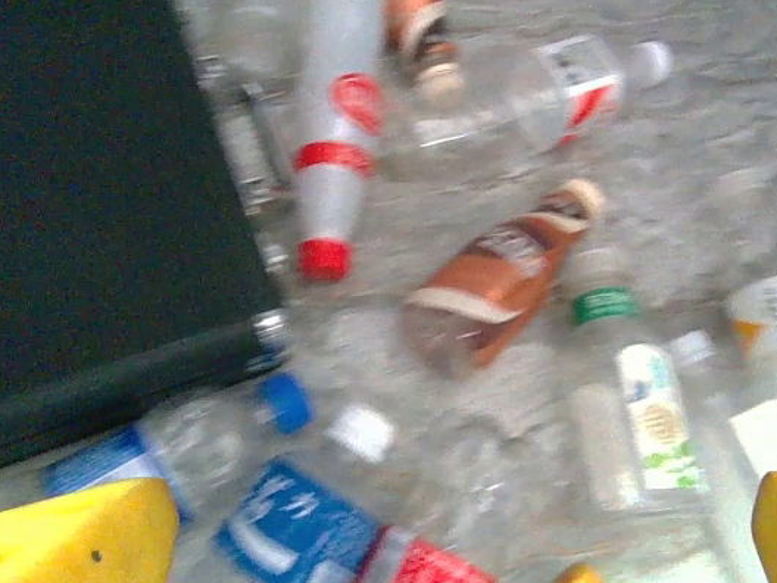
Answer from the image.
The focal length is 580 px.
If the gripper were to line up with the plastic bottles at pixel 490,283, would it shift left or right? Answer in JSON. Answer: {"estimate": "right"}
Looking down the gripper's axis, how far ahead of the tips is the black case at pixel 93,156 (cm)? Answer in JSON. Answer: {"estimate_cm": 21.6}
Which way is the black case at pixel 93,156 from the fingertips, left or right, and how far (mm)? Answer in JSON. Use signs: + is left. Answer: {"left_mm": 184}
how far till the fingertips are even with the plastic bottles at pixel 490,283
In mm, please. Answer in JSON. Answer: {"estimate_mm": 212}
